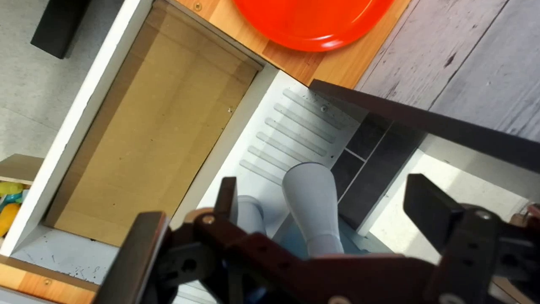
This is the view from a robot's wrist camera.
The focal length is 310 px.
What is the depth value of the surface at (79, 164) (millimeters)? 386 millimeters
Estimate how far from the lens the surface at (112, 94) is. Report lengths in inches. 14.6 inches
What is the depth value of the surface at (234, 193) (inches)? 5.3 inches
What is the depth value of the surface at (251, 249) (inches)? 3.5 inches
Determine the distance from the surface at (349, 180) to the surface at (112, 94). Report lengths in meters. 0.293 meters
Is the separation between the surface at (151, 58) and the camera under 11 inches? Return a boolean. False
